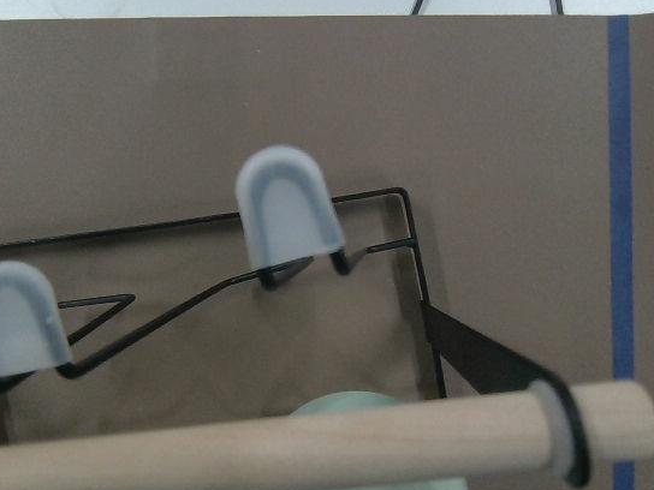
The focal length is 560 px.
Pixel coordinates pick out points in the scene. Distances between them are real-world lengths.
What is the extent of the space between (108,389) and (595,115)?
28.1 centimetres

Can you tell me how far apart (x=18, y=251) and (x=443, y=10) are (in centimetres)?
30.9

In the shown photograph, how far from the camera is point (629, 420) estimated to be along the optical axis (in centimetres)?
9.7

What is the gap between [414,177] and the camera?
0.929 ft

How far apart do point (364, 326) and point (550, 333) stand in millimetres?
91

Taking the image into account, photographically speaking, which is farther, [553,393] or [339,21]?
[339,21]

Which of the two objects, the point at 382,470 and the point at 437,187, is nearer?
the point at 382,470

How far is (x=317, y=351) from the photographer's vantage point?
0.917ft

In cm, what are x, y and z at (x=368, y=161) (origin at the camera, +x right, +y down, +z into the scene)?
(2.1, -4.2, 28.4)

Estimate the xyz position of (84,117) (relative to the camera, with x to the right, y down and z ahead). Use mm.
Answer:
(-126, -67, 287)

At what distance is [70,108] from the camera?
11.30 inches

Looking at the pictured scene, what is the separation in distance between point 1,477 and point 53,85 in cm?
24.3

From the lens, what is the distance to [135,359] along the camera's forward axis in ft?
0.92

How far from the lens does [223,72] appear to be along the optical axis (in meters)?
0.29

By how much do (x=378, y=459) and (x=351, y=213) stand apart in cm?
19.3

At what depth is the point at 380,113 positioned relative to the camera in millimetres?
285

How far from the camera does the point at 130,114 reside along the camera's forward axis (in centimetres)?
28.6

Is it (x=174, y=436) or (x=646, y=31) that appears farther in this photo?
(x=646, y=31)

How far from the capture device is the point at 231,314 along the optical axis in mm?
281

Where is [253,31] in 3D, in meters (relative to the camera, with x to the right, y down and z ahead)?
(-0.038, -0.110, 0.287)

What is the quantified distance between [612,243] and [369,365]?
5.29 inches
